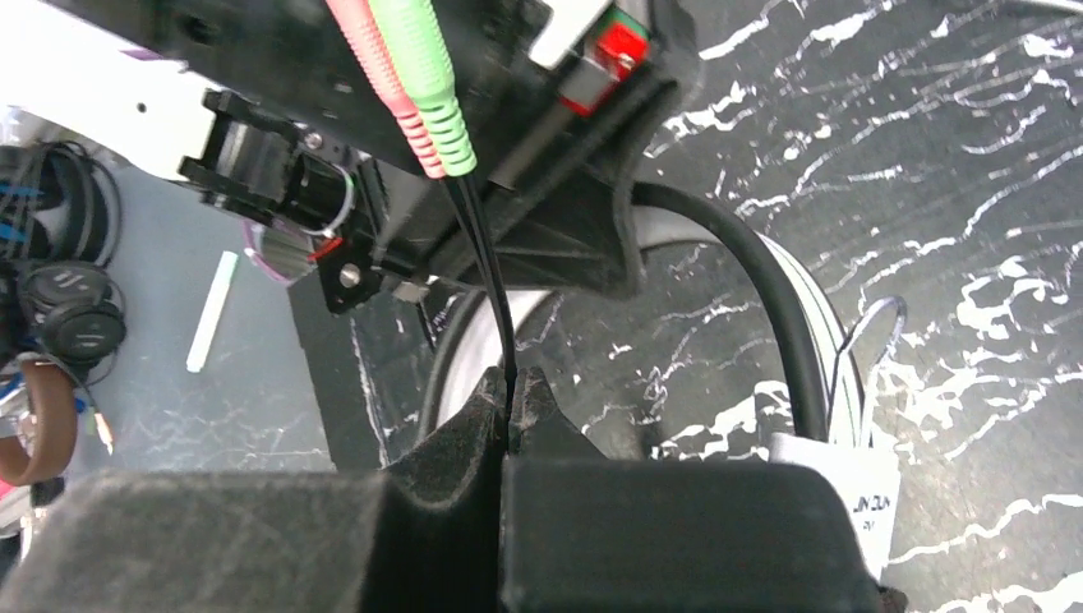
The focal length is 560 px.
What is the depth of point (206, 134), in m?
0.357
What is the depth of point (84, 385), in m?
0.615
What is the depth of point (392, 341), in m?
0.452
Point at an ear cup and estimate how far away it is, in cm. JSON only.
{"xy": [81, 331], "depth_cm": 57.4}
